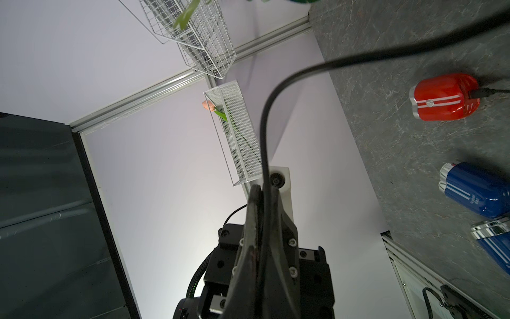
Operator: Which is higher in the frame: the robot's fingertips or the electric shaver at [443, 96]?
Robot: The electric shaver at [443, 96].
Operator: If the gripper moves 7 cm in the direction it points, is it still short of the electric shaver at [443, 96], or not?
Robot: Yes.
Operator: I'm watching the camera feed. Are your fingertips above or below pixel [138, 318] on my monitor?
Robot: Above.
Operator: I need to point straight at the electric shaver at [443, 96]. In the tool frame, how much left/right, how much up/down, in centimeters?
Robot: right: 23.4, then up: 4.9
